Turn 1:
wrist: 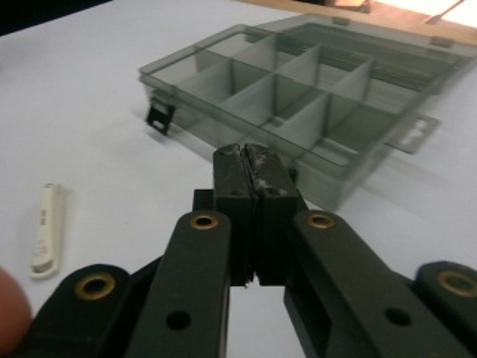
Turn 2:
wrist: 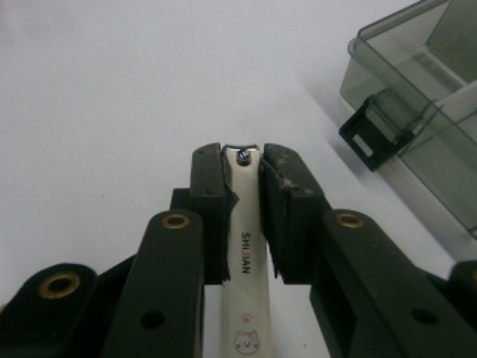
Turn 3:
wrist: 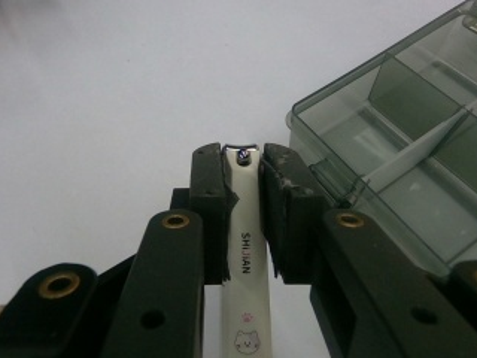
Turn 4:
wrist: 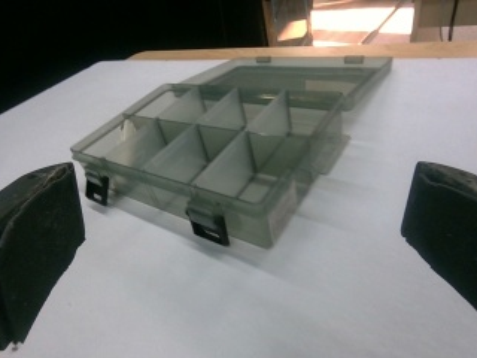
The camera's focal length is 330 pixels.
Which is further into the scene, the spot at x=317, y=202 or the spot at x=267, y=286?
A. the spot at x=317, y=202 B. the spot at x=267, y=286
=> A
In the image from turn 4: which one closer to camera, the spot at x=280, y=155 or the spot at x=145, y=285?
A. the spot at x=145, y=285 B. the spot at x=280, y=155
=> A
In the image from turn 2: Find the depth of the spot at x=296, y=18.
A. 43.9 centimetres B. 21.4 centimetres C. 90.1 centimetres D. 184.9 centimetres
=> B
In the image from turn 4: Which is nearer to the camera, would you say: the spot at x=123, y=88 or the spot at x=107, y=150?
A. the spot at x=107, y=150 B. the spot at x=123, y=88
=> A
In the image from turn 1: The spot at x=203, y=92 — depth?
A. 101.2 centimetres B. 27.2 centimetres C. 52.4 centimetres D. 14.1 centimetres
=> B
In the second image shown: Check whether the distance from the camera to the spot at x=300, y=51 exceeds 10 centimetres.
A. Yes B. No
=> A
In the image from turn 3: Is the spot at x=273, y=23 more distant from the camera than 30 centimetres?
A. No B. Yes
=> A
